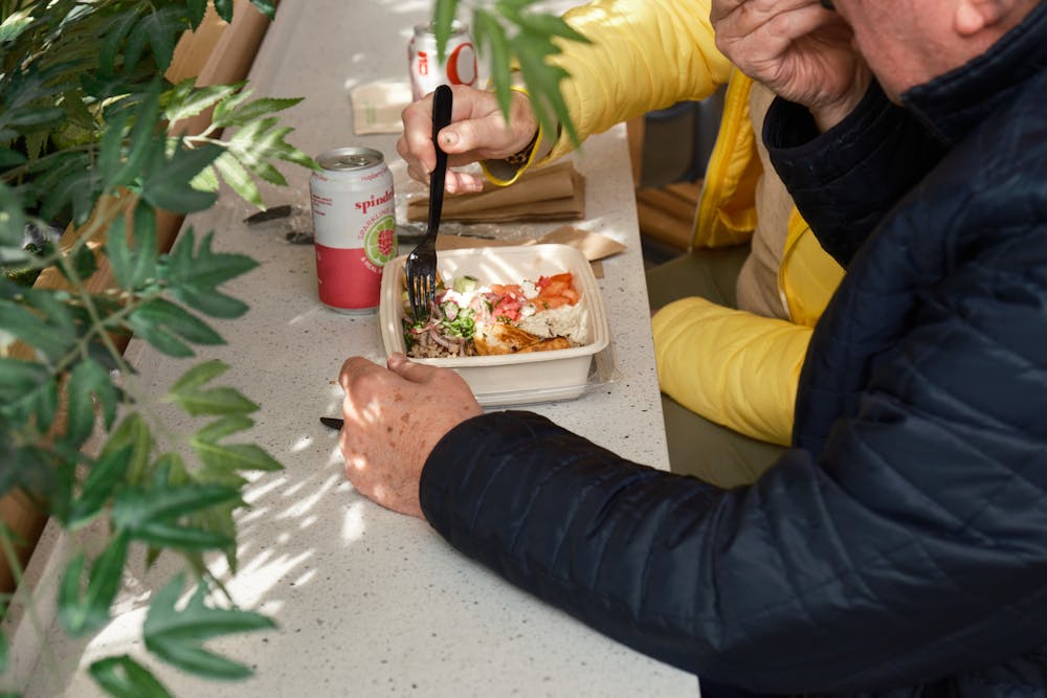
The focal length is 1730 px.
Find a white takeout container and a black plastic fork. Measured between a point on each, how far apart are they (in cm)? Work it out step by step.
White takeout container: pixel (522, 365), depth ~ 121.1 cm
Black plastic fork: pixel (427, 246), depth ~ 130.7 cm
Difference across the image ~ 11.4 cm
Depth difference = 130.7 - 121.1 = 9.6 cm
Distance = sqrt(difference across the image**2 + depth difference**2) = sqrt(11.4**2 + 9.6**2) = 14.9 cm
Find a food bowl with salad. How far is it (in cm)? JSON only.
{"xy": [503, 321], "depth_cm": 127.7}
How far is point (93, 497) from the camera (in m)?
0.853
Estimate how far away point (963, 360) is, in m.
0.951
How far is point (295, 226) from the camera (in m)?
1.451
